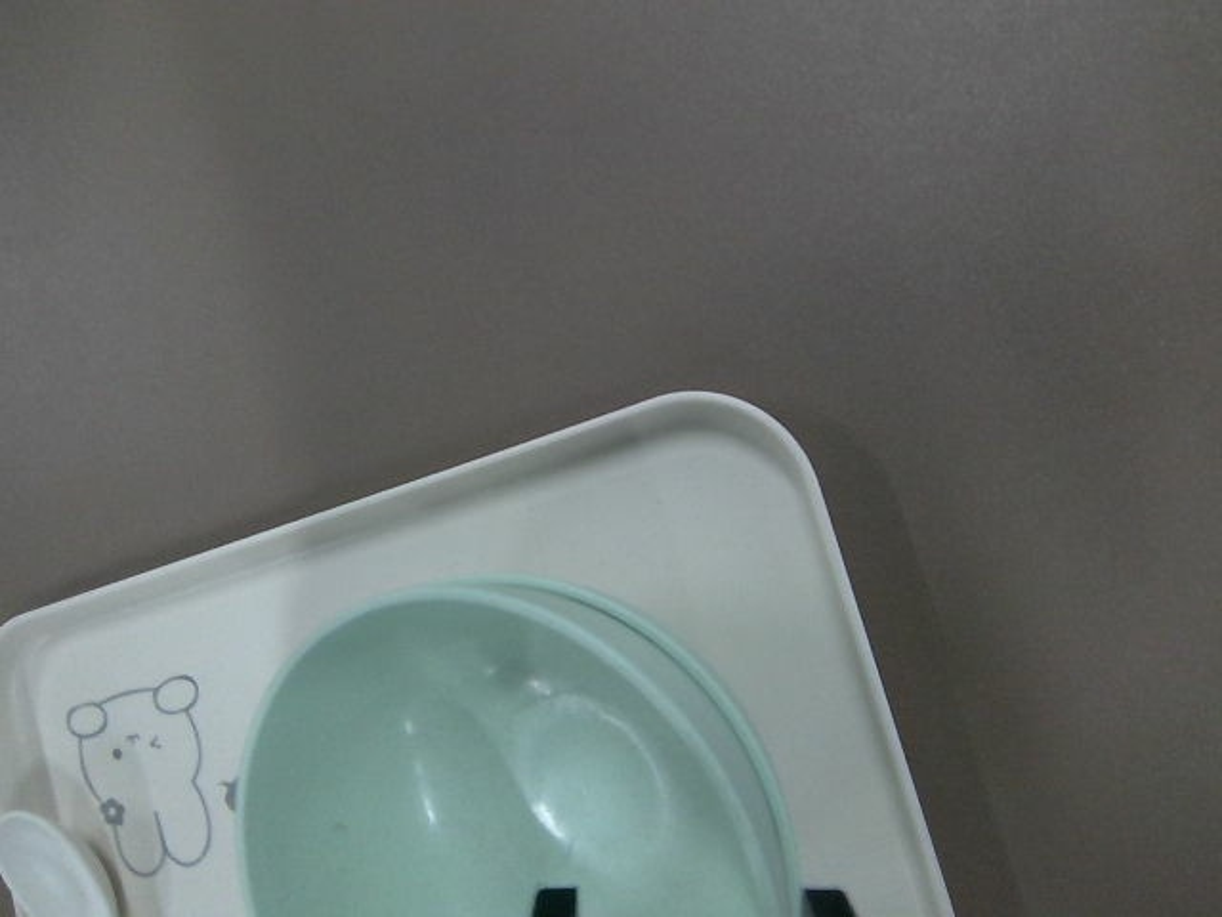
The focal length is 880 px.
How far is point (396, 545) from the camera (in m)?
0.275
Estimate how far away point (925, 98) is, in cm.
23.1
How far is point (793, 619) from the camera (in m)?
0.239
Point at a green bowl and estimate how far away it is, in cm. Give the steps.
Pixel: (485, 744)
Endpoints: (247, 747), (760, 747)
Apparent span = 760 - 247 = 513 px
True span ~ 12.9 cm
Depth = focal length * true span / apparent span = 880 * 12.9 / 513 = 22.1 cm
